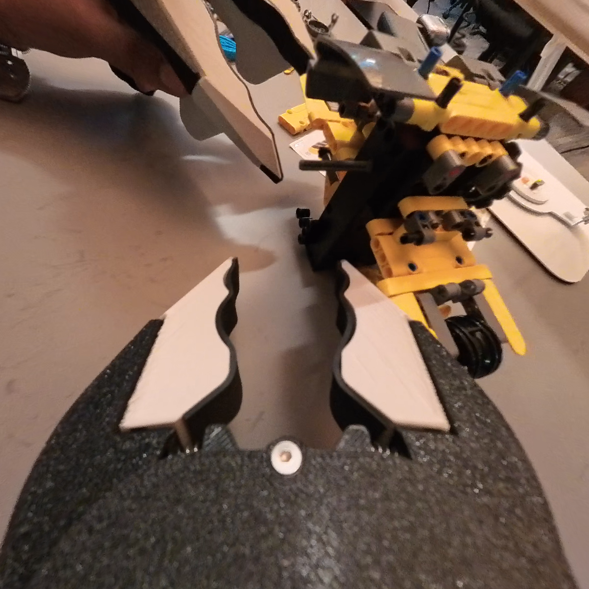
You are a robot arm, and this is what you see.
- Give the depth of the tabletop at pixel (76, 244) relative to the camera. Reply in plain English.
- From the lens, the tabletop at pixel (76, 244) is about 16 cm away.
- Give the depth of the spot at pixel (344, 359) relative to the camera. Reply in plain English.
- From the lens, the spot at pixel (344, 359) is about 8 cm away.
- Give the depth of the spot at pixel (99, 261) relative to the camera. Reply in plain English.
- From the lens, the spot at pixel (99, 261) is about 16 cm away.
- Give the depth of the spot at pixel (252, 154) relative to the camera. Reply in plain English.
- From the lens, the spot at pixel (252, 154) is about 16 cm away.
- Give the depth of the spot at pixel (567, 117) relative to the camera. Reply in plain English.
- From the lens, the spot at pixel (567, 117) is about 260 cm away.
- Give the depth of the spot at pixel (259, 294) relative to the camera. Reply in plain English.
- From the lens, the spot at pixel (259, 294) is about 18 cm away.
